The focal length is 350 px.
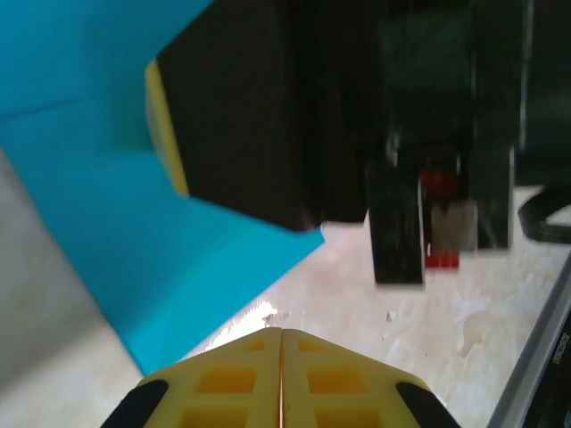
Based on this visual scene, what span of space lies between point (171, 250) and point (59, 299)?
0.04 meters

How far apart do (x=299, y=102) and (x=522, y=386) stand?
0.36 m

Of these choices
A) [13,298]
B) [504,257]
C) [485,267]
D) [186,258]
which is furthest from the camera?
[504,257]

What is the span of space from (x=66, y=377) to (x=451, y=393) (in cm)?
23.6

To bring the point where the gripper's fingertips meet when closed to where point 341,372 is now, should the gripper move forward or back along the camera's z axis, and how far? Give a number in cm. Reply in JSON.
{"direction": "back", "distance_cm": 2.3}

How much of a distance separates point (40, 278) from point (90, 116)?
53mm

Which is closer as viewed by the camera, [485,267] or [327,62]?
[327,62]

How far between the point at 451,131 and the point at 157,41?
11.0cm

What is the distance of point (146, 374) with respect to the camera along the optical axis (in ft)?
0.40

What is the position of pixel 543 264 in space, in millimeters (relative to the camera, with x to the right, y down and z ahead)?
(263, 47, 346)

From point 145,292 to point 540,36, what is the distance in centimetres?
12.3

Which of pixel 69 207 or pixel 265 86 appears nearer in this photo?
pixel 265 86

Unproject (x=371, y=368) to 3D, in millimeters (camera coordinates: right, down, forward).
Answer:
(18, 30, 68)

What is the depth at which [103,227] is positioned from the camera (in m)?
0.11

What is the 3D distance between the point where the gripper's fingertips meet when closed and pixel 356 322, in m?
0.10

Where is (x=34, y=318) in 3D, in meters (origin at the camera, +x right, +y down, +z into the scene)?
(-0.073, 0.030, 0.103)

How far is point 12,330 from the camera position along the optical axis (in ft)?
0.33

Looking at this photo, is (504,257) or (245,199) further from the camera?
(504,257)

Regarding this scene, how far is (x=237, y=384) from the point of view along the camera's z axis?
0.237ft

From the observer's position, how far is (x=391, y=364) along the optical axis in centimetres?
20.0

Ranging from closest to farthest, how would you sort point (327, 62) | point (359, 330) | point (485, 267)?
point (327, 62) → point (359, 330) → point (485, 267)

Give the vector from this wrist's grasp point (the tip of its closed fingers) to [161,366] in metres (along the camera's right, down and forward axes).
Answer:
(-0.043, 0.019, 0.030)

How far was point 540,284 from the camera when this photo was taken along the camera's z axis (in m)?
0.34

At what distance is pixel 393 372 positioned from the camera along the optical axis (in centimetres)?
6.8

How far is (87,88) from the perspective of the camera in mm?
112

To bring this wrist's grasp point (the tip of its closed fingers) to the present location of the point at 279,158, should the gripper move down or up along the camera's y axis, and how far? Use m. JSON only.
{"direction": "up", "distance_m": 0.047}

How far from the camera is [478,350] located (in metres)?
0.26
